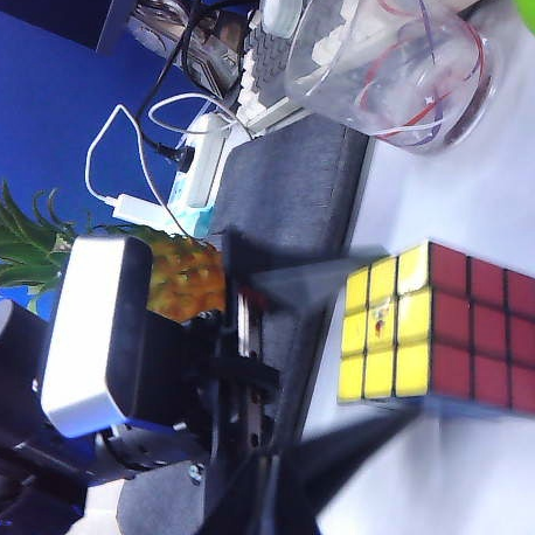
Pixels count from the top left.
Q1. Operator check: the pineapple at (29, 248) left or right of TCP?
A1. left

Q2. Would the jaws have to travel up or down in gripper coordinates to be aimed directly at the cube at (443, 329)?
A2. down

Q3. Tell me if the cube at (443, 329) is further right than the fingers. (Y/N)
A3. Y

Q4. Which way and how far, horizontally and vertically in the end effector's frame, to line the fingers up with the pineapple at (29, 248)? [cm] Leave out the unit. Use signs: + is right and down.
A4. [-19.8, 11.1]

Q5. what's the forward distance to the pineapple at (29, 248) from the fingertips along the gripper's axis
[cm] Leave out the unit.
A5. 25.4

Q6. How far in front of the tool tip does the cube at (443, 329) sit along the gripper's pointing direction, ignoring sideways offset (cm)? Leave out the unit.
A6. 9.0

